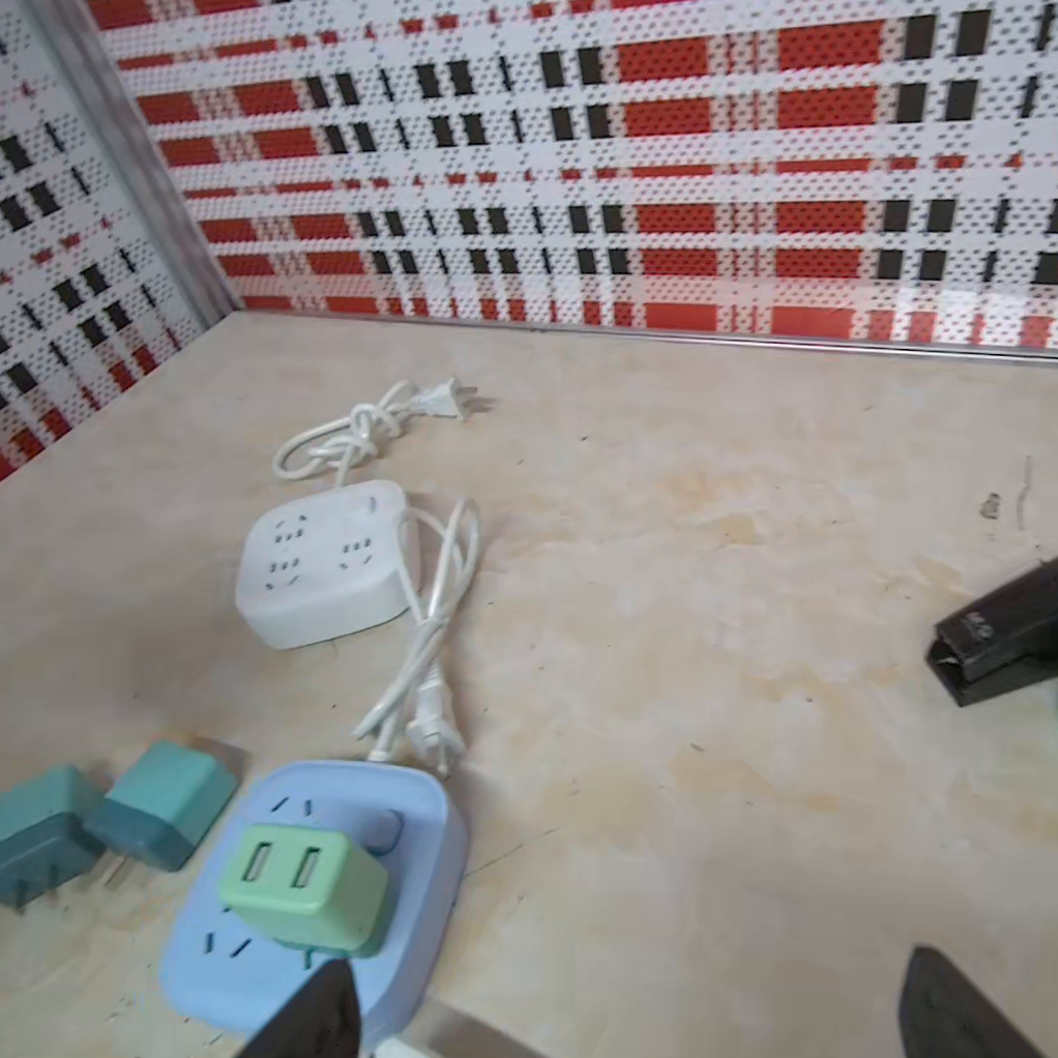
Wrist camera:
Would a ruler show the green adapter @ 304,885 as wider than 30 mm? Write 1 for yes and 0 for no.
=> 1
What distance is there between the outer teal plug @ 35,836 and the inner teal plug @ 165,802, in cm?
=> ~5.7 cm
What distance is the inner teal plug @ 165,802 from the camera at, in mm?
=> ~309 mm
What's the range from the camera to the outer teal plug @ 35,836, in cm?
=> ~30.6 cm
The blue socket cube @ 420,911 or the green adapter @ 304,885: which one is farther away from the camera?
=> the blue socket cube
